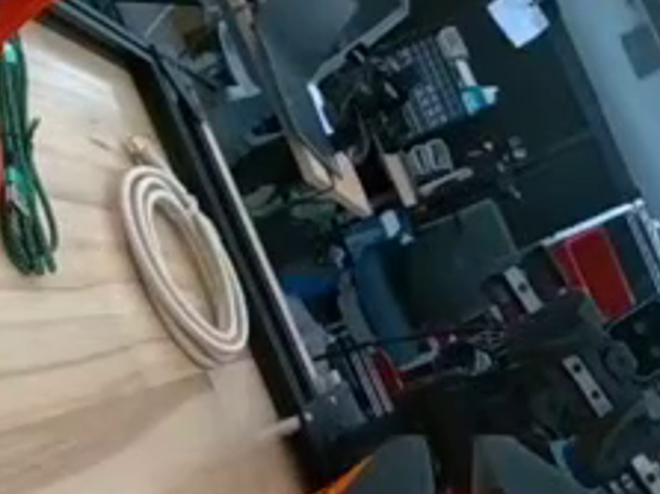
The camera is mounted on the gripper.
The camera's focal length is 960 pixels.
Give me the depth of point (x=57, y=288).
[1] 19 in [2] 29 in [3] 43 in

1

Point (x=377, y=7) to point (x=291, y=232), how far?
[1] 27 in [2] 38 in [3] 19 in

2

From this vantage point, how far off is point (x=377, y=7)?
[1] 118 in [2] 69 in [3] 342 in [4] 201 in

1

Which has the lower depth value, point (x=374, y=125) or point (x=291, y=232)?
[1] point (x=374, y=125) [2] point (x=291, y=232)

2

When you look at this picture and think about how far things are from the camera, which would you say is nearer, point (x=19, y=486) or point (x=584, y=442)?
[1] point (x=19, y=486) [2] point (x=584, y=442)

1

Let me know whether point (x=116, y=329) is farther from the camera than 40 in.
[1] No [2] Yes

1

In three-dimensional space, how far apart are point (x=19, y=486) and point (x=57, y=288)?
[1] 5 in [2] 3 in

1

